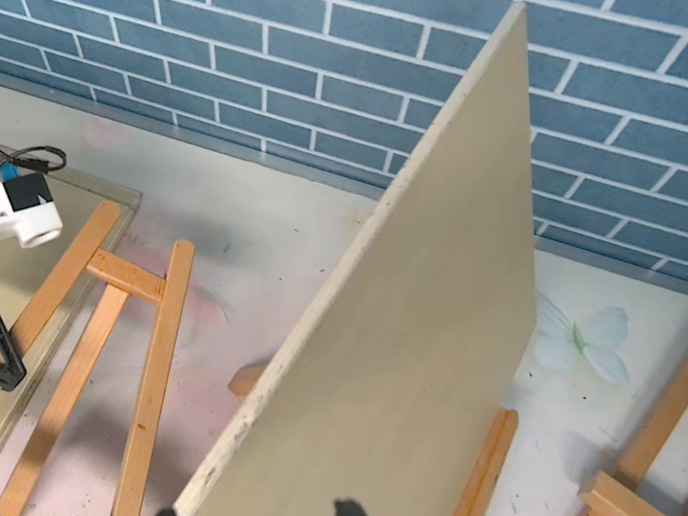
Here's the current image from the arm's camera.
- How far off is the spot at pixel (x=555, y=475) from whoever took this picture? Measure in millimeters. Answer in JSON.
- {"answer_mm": 560}
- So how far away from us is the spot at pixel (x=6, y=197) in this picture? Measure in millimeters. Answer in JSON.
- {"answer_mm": 359}
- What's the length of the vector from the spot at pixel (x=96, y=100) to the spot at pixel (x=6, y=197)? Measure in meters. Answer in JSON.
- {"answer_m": 0.400}
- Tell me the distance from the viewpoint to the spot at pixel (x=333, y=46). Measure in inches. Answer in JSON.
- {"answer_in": 22.3}
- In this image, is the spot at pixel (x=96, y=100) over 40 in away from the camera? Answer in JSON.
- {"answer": false}
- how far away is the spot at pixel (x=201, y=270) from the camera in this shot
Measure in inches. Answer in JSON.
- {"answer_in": 23.7}
